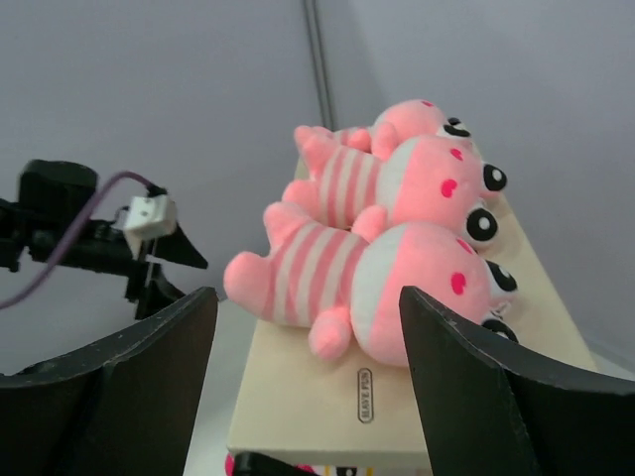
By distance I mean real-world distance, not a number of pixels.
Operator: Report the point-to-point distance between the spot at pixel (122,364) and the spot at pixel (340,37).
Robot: I get 93.4 cm.
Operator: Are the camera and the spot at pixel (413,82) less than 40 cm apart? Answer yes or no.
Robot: No
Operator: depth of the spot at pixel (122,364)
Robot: Estimated at 7.7 cm.
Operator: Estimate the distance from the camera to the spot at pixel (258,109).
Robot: The spot at pixel (258,109) sits about 91.1 cm away.
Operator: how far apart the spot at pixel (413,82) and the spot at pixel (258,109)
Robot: Estimated: 35.7 cm.
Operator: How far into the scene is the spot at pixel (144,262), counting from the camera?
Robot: About 45.1 cm.
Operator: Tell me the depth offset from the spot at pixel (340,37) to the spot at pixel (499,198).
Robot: -48.4 cm.
